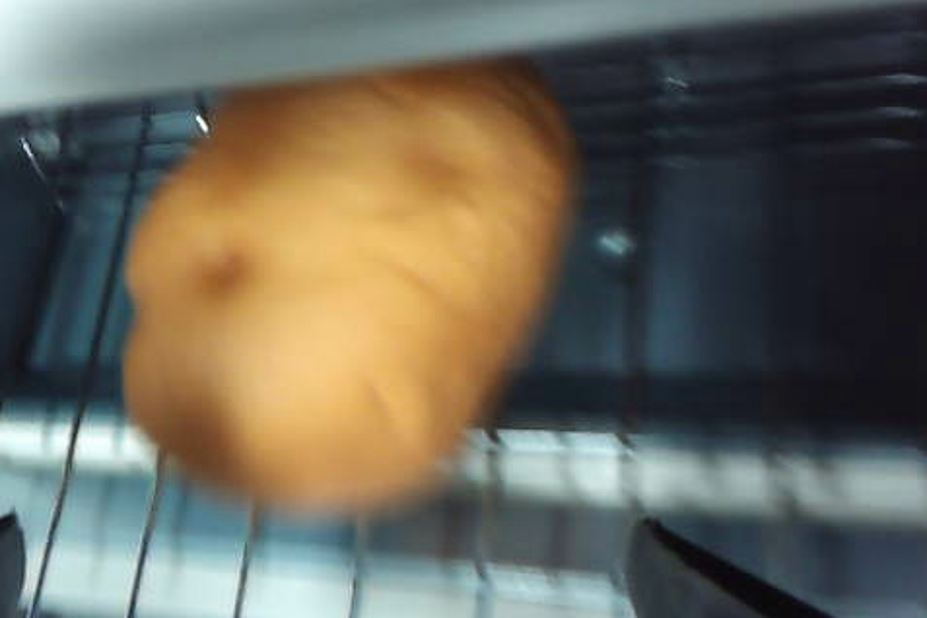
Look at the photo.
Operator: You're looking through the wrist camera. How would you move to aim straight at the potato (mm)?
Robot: left: 0, up: 42
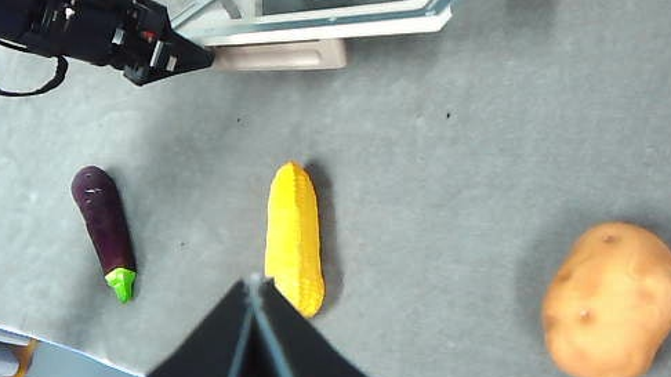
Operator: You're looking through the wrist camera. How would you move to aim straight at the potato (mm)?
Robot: right: 189, down: 113
